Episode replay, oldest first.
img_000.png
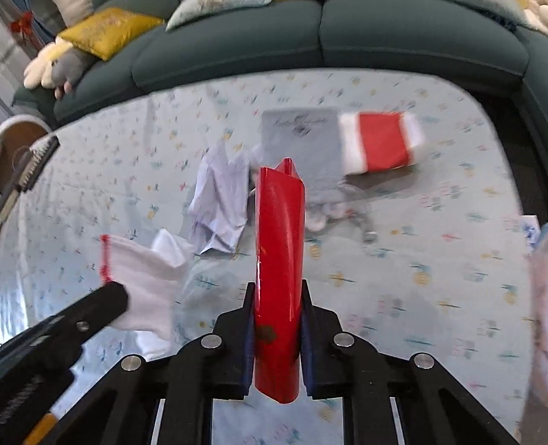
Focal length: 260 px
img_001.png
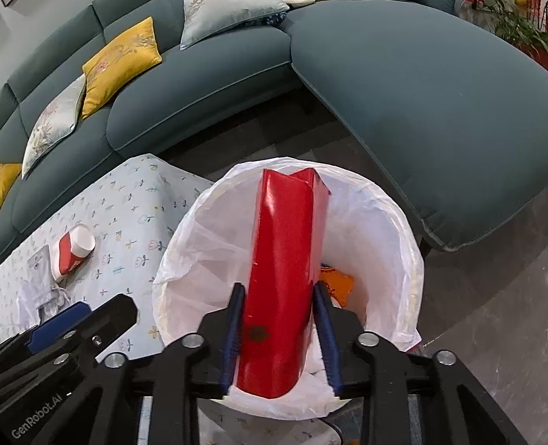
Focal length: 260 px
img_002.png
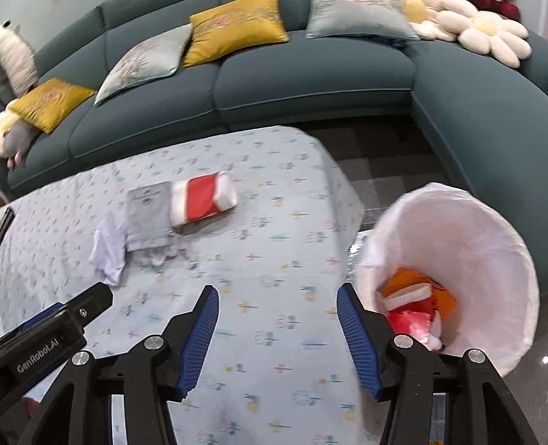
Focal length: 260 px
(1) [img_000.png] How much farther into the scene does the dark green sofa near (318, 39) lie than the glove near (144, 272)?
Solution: around 471 mm
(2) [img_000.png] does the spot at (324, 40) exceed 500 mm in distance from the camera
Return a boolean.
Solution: true
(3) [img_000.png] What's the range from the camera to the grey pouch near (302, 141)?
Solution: around 227 mm
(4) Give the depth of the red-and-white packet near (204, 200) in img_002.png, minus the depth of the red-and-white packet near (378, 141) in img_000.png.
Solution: 117 mm
